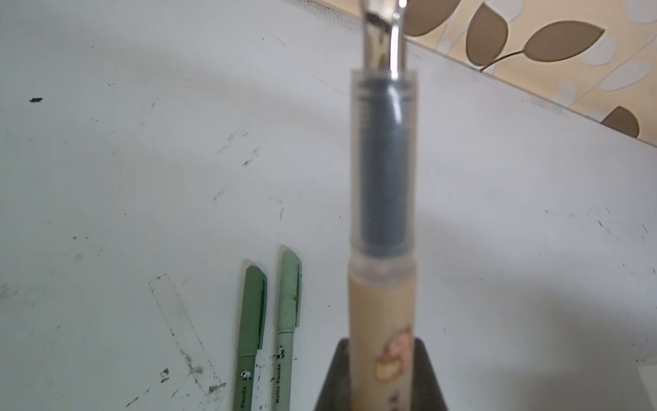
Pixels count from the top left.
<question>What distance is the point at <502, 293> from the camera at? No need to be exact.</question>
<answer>34 cm</answer>
